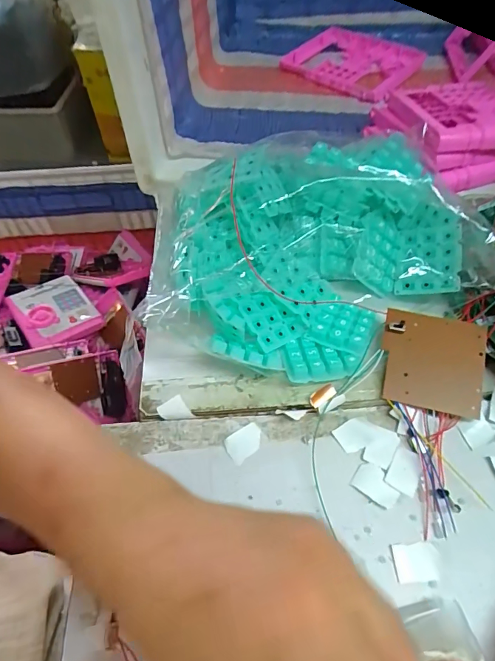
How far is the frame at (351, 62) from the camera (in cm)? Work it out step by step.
Edge pixels: (280, 66), (425, 54)
Real size ≈ 21.4 cm
Apparent size = √((425 - 280)² + (66 - 54)²) = 145 px
Focal length ≈ 420 px
Distance from the camera = focal length × real size / apparent size = 420 × 21.4 / 145 = 62.0 cm
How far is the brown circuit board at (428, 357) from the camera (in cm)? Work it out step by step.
Edge pixels: (381, 347), (484, 364)
Real size ≈ 7.9 cm
Apparent size = √((484 - 381)² + (364 - 347)²) = 104 px
Distance from the camera = focal length × real size / apparent size = 420 × 7.9 / 104 = 31.9 cm
